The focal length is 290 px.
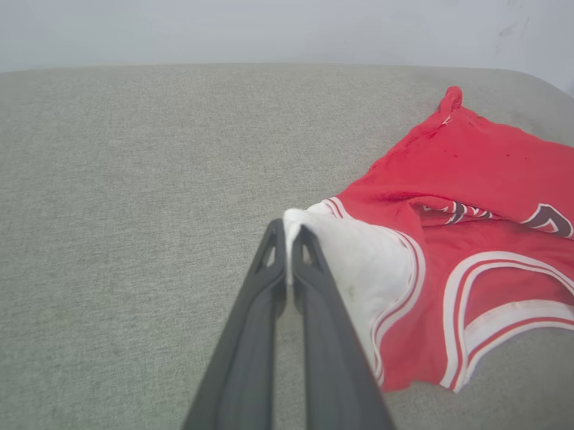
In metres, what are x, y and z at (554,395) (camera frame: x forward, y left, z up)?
(0.191, -0.189, -0.128)

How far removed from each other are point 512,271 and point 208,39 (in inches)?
24.34

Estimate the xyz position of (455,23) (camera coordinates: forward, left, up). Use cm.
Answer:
(63.8, -39.5, 45.0)

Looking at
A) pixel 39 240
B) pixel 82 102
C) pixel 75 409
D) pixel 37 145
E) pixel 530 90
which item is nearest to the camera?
pixel 75 409

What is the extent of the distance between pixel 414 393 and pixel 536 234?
18.9 cm

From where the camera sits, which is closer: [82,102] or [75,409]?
[75,409]

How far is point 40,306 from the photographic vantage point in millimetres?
189

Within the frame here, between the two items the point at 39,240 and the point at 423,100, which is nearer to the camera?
the point at 39,240

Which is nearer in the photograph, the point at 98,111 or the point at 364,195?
the point at 364,195

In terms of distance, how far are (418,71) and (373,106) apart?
0.570ft

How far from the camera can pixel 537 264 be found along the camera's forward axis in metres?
0.23

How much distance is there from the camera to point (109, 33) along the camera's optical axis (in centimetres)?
52.9

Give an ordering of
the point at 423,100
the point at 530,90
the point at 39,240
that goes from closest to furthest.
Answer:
the point at 39,240 < the point at 423,100 < the point at 530,90

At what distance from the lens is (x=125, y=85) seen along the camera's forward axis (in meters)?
0.36

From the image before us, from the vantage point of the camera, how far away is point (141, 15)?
1.700 ft

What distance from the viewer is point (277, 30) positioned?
0.58 m

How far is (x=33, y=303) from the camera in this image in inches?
7.46

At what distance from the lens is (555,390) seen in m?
0.19

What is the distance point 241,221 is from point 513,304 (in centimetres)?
22.1

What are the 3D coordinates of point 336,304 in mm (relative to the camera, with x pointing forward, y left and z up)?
(69, -12, -21)

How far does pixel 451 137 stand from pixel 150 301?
0.34m

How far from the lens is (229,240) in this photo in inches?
8.97

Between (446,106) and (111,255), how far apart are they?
39.2 centimetres
